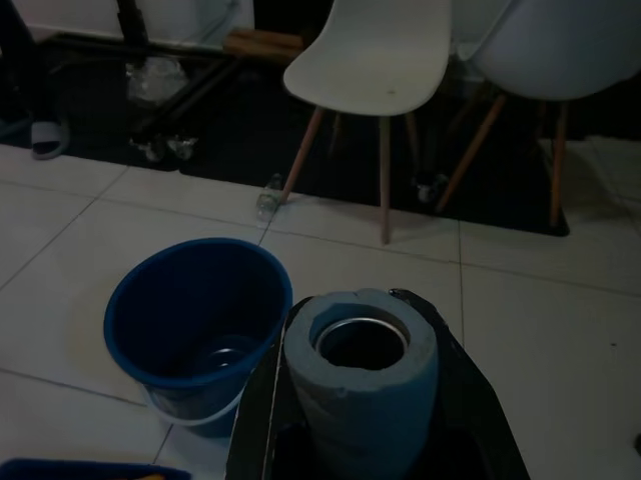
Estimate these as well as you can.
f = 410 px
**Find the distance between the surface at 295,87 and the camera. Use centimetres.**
102.9 cm.

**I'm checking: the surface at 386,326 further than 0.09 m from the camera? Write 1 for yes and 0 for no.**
0

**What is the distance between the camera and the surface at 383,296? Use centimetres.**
7.4 cm.

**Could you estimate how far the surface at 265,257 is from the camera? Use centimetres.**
77.3 cm.

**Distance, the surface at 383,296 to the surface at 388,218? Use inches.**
43.8 in.

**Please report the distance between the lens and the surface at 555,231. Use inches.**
49.9 in.

